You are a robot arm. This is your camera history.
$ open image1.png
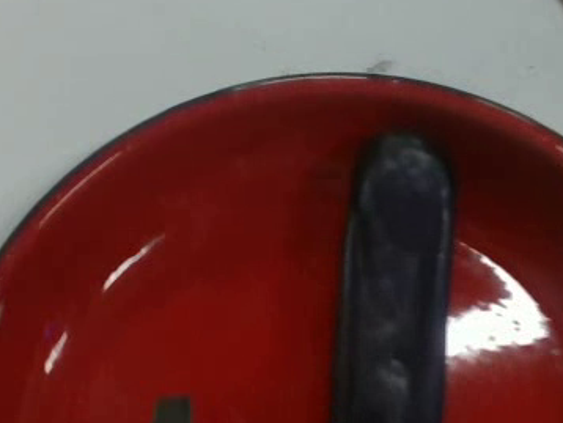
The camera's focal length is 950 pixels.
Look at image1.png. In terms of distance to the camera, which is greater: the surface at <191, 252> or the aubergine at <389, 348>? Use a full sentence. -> Comparing how far the surface at <191, 252> and the aubergine at <389, 348> are from the camera, the farther is the surface at <191, 252>.
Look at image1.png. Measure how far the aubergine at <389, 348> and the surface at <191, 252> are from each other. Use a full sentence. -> The straight-line distance between the aubergine at <389, 348> and the surface at <191, 252> is 94 millimeters.
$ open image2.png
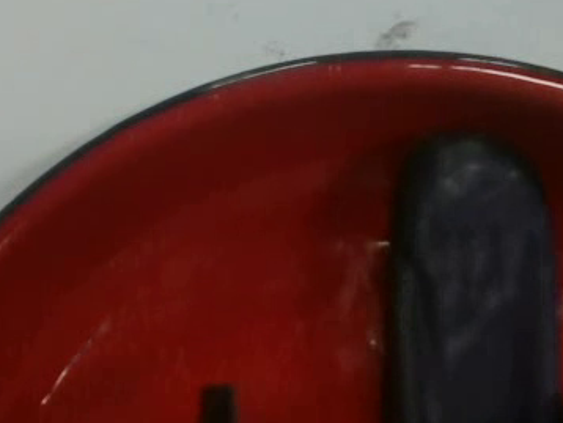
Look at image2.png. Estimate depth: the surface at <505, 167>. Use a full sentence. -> From the lens, the surface at <505, 167> is about 230 millimeters away.
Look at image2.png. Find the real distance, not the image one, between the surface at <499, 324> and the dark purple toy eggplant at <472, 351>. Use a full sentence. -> The actual distance between the surface at <499, 324> and the dark purple toy eggplant at <472, 351> is close to 9 millimeters.
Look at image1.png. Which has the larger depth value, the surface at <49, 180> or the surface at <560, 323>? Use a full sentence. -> Comparing the surface at <49, 180> with the surface at <560, 323>, the object at greater depth is the surface at <49, 180>.
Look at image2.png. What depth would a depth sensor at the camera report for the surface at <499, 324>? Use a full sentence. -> The surface at <499, 324> has a depth from the camera of 216 millimeters.
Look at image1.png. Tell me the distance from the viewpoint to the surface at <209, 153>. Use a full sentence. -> The estimated depth of the surface at <209, 153> from the camera is 362 millimeters.
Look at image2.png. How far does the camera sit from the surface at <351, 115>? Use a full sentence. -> From the lens, the surface at <351, 115> is about 250 millimeters away.
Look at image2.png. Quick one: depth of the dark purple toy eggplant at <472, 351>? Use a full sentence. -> The photo places the dark purple toy eggplant at <472, 351> at a depth of 214 millimeters.
